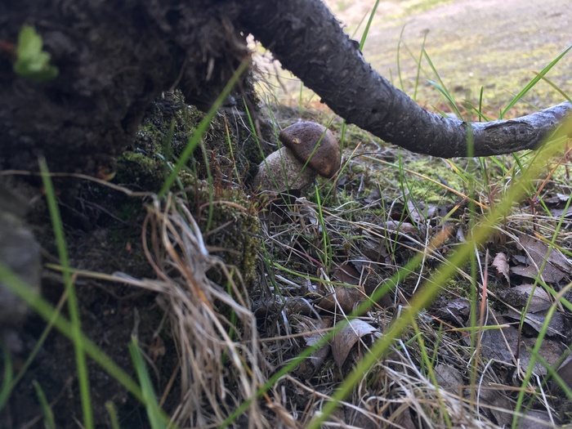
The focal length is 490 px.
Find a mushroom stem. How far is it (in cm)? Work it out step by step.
Pixel: (283, 172)
Edge pixels: (256, 175), (315, 171)
Size in pixels = sqrt((315 - 256)^2 + (175 - 171)^2) = 59 px
Physical size ≈ 5.6 cm
Depth = focal length * physical size / size in pixels = 490 * 5.6 / 59 = 46.5 cm
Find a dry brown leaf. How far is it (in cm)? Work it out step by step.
Pixel: (522, 353)
Edge pixels: (467, 340), (557, 357)
Size in pixels = sqrt((557 - 467)^2 + (357 - 340)^2) = 92 px
Physical size ≈ 6.4 cm
Depth = focal length * physical size / size in pixels = 490 * 6.4 / 92 = 34.1 cm
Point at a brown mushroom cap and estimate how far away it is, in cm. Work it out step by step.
Pixel: (308, 143)
Edge pixels: (286, 127), (339, 167)
Size in pixels = sqrt((339 - 286)^2 + (167 - 127)^2) = 66 px
Physical size ≈ 6.2 cm
Depth = focal length * physical size / size in pixels = 490 * 6.2 / 66 = 46.0 cm
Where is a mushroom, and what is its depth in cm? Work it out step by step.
Pixel: (298, 157)
Edge pixels: (254, 187), (333, 136)
Size in pixels = sqrt((333 - 254)^2 + (187 - 136)^2) = 94 px
Physical size ≈ 8.9 cm
Depth = focal length * physical size / size in pixels = 490 * 8.9 / 94 = 46.4 cm
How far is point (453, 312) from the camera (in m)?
0.369
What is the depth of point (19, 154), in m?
0.249
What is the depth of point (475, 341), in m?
0.351
